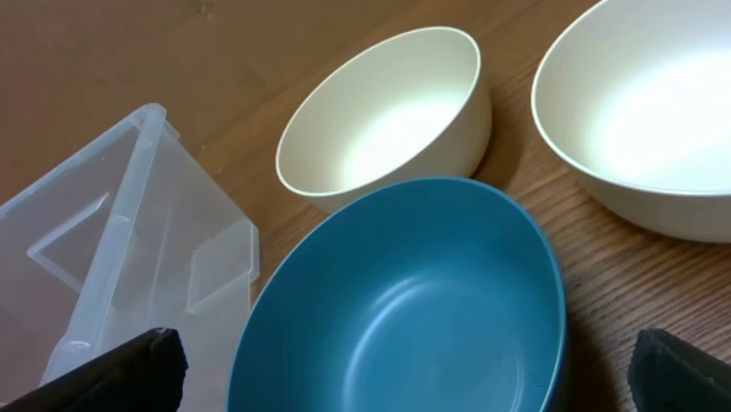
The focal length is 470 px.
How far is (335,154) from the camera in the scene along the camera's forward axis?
1.318 ft

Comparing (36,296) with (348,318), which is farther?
(36,296)

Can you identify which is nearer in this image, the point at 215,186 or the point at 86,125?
the point at 215,186

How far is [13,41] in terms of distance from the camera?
1.785 feet

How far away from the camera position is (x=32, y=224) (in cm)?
42.3

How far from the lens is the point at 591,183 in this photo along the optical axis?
20.5 centimetres

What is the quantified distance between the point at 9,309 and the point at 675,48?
58.1 centimetres

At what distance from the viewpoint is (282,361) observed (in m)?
0.262

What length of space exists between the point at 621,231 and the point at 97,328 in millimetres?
252

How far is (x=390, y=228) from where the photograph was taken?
10.68 inches

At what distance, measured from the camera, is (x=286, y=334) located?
0.879ft

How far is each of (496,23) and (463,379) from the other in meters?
0.334

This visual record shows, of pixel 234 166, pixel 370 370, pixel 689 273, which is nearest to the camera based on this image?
pixel 689 273

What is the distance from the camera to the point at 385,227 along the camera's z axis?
27.1 centimetres

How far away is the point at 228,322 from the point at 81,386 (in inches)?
10.54

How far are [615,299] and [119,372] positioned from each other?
213 mm

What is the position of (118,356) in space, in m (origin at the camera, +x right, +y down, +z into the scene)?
(-0.041, 0.025, 0.083)

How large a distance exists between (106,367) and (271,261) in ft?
1.042

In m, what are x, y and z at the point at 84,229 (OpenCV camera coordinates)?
(-0.242, 0.020, 0.425)

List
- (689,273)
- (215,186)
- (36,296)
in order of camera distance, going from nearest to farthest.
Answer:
1. (689,273)
2. (215,186)
3. (36,296)

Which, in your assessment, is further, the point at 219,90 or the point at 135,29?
the point at 219,90

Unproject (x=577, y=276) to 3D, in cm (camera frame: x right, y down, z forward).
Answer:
(11.0, 3.6, 23.8)

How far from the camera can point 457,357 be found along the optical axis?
245mm
